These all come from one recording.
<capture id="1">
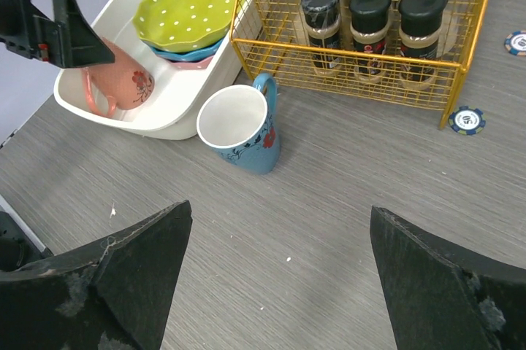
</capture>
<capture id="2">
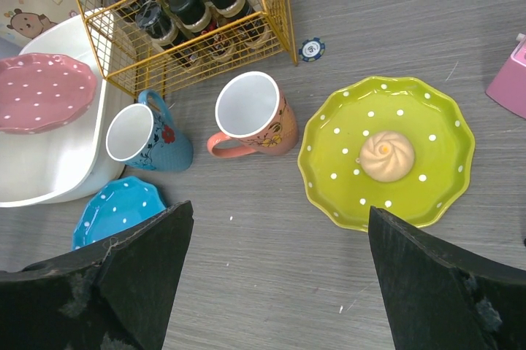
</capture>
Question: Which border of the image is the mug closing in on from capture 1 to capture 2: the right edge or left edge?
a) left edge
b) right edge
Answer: a) left edge

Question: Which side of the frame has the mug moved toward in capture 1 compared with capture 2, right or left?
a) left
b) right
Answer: b) right

